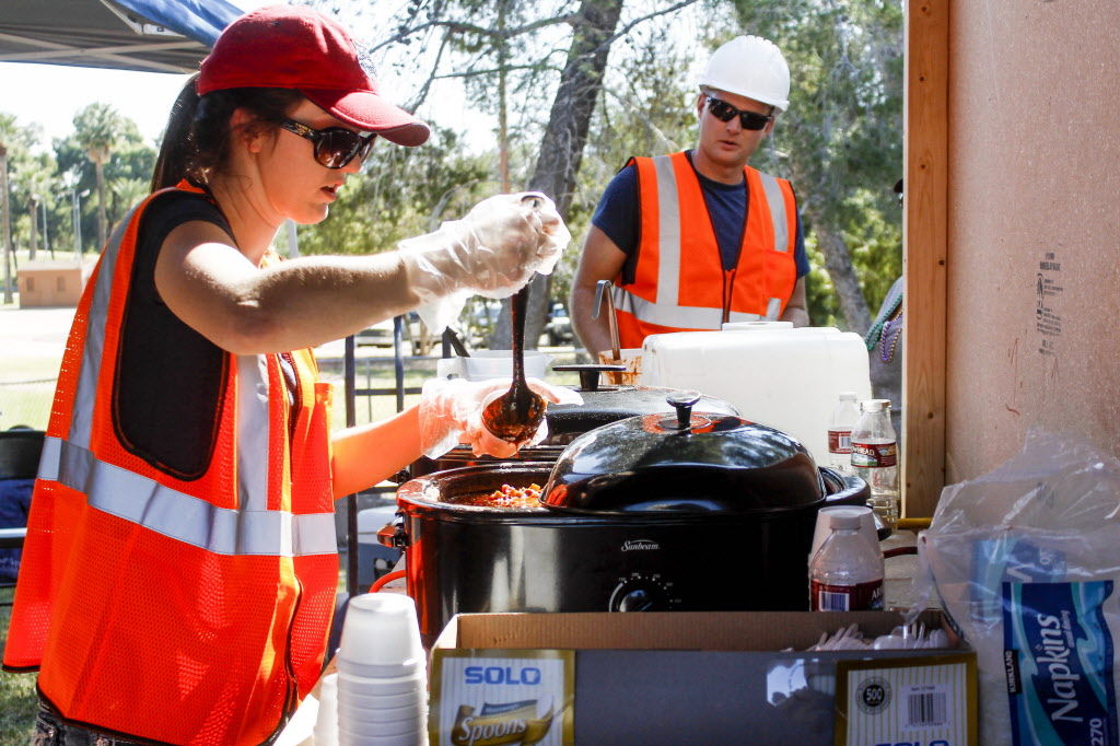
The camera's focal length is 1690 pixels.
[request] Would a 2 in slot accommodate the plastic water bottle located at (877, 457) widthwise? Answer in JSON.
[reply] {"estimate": false}
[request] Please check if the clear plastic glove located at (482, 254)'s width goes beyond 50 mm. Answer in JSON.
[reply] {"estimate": true}
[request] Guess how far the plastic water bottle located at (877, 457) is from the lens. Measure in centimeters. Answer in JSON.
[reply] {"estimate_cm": 265.0}
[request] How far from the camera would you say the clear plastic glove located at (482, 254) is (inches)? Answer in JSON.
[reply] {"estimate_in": 72.7}
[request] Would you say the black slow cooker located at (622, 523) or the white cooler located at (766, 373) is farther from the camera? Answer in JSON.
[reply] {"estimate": "white cooler"}
